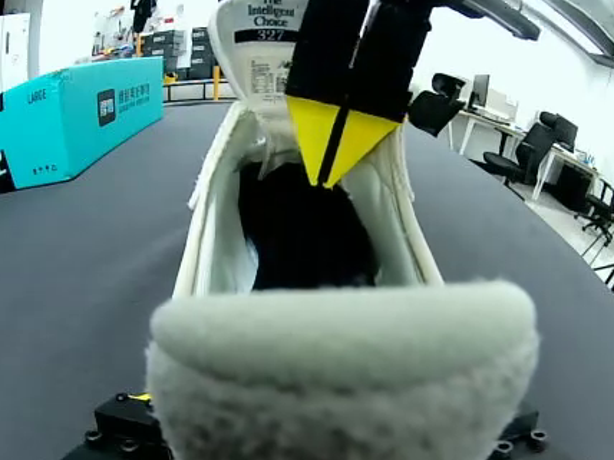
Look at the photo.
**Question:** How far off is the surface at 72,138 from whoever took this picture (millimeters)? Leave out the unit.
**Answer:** 306

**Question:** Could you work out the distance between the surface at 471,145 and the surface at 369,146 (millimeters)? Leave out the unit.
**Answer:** 3689

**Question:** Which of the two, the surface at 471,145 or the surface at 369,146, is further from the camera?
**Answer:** surface at 471,145

